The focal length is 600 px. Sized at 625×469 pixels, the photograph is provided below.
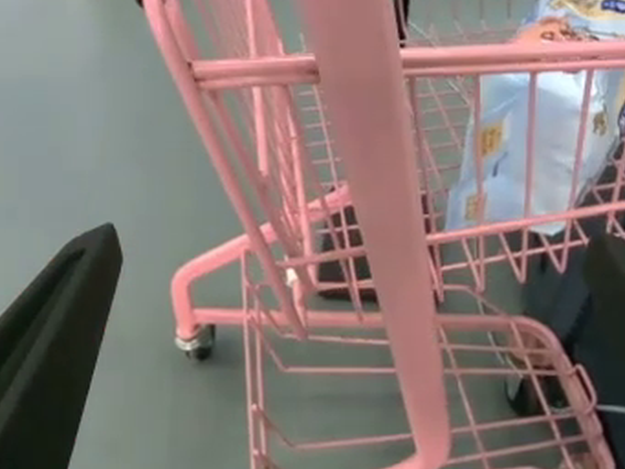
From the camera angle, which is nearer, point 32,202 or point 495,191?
point 495,191

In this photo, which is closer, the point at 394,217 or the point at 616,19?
the point at 394,217

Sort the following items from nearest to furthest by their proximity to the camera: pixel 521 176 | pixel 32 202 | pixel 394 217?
pixel 394 217, pixel 521 176, pixel 32 202

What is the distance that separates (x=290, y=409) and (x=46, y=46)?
4.494ft

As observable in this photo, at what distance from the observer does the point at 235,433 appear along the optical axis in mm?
891

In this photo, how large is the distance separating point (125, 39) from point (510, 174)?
1659 mm

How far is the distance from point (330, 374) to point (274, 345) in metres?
0.11

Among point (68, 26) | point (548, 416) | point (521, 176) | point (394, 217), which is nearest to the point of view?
point (394, 217)

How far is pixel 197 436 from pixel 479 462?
0.41 m

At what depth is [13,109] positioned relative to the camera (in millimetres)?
1514

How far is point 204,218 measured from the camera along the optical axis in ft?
4.06

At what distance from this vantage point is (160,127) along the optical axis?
4.813 feet

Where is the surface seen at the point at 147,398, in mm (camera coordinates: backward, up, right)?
(-930, -256, -259)

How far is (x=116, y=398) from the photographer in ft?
3.05

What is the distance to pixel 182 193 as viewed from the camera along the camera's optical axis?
1.30m

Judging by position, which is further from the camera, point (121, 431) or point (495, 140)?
point (121, 431)

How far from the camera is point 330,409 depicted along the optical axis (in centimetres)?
90.8

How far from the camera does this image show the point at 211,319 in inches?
36.00

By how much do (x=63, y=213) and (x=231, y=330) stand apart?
491 mm

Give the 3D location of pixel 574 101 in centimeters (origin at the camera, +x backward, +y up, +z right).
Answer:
(-32.9, 7.0, 13.9)

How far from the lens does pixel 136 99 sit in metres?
1.55

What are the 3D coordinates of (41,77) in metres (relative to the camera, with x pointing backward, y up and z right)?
(-1.619, 0.411, -0.717)

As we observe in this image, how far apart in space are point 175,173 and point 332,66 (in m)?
1.18
